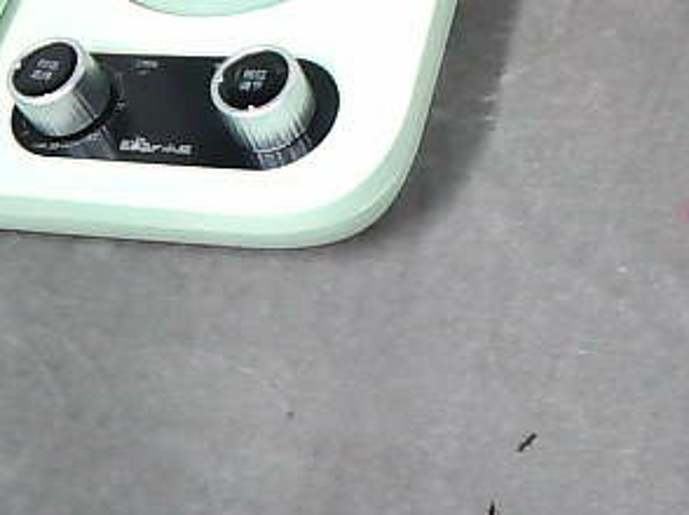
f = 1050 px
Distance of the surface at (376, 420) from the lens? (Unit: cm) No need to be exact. Close to 38 centimeters.
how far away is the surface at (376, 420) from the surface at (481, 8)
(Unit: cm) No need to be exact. The distance is about 19 centimeters.
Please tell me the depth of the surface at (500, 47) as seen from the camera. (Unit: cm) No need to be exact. Around 45 centimeters.
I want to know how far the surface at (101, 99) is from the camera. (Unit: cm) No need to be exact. The depth is 41 centimeters.
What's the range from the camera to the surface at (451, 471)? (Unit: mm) 358 millimeters from the camera.
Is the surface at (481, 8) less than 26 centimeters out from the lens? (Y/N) N
